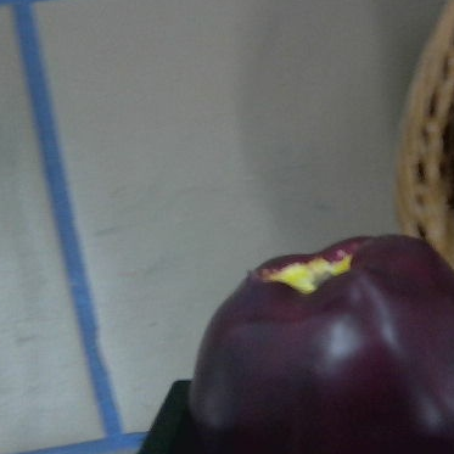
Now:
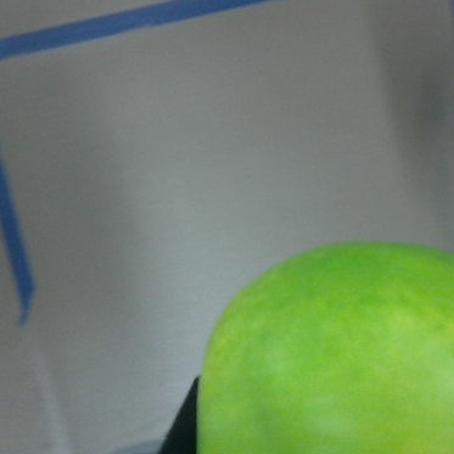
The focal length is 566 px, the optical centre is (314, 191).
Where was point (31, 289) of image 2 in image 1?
out of view
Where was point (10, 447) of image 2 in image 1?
out of view
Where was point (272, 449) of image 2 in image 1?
moved
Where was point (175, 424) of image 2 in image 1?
on the gripper
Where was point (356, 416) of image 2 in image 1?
moved
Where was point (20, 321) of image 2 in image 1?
out of view
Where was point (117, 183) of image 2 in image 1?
out of view
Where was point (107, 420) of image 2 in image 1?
out of view
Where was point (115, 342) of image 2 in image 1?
out of view
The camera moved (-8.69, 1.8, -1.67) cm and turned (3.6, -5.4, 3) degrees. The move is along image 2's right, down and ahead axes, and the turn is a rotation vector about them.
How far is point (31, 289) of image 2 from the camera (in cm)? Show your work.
Match in image 1: out of view, so can't triangulate
Estimated depth ≈ 31.1 cm
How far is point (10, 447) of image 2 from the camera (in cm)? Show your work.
Match in image 1: out of view, so can't triangulate
Estimated depth ≈ 32.4 cm
